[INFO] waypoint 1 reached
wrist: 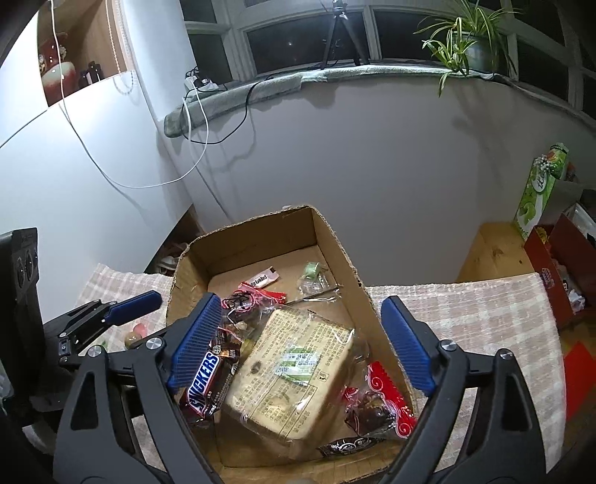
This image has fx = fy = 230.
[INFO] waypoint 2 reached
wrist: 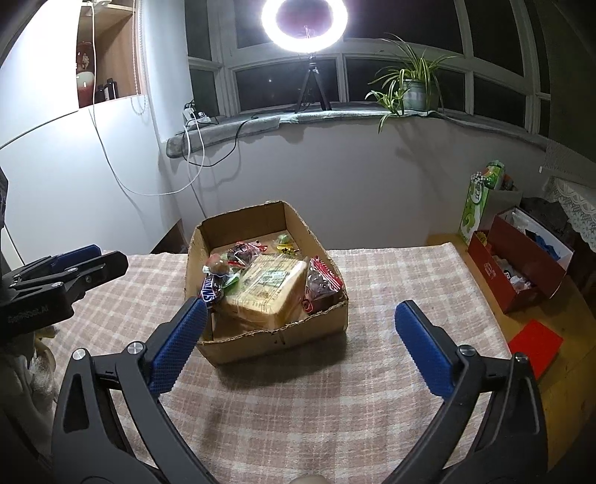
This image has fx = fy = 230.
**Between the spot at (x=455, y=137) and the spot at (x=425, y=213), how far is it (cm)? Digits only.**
29.1

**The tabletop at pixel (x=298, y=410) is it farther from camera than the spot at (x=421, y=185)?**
No.

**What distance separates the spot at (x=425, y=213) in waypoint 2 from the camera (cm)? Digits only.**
72.5

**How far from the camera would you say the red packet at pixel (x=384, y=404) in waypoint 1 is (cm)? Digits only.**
9.8

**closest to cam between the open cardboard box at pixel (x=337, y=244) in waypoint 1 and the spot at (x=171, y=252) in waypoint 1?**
open cardboard box at pixel (x=337, y=244) in waypoint 1

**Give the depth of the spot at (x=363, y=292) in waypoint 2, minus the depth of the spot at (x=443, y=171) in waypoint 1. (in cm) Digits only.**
-19.3

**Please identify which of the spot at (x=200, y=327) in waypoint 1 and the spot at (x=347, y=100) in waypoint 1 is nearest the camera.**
spot at (x=200, y=327) in waypoint 1

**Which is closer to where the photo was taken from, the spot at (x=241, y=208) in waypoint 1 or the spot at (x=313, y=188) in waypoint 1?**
spot at (x=313, y=188) in waypoint 1

